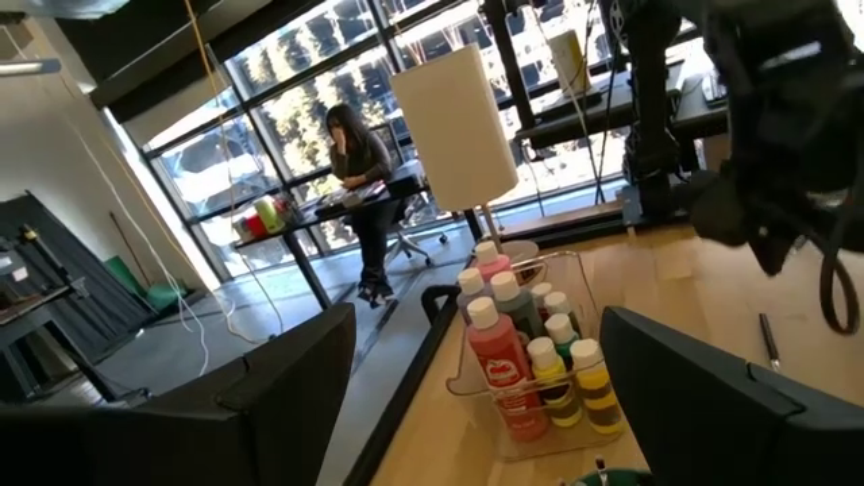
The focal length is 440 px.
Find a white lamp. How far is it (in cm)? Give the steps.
Position in the image: (446, 99)
Edges: (425, 171), (506, 140)
Apparent size = sqrt((506 - 425)^2 + (171 - 140)^2) = 87 px
True size ≈ 14.5 cm
Distance from the camera = focal length * true size / apparent size = 440 * 14.5 / 87 = 73.3 cm
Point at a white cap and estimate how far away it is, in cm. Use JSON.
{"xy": [505, 285], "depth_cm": 46.9}
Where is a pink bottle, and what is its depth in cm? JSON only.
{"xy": [493, 339], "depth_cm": 43.5}
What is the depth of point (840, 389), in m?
0.395
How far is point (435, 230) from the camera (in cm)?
356.9
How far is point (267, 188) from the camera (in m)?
4.240
